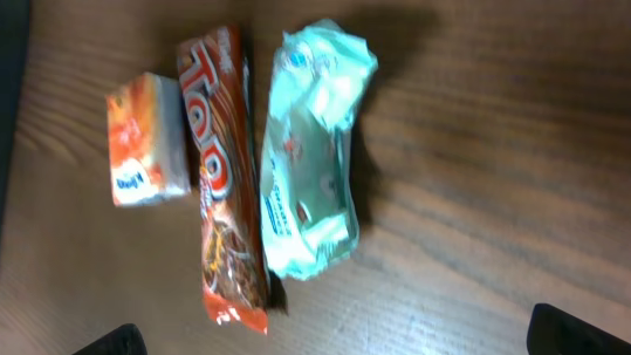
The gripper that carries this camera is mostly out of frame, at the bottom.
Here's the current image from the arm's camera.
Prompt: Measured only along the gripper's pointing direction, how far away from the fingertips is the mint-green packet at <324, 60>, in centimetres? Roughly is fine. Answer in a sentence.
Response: Along where the gripper points, the separation between its tips and the mint-green packet at <324, 60> is 9 centimetres.

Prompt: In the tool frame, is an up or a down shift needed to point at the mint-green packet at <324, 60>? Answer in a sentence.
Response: In gripper coordinates, the vertical direction toward the mint-green packet at <324, 60> is up.

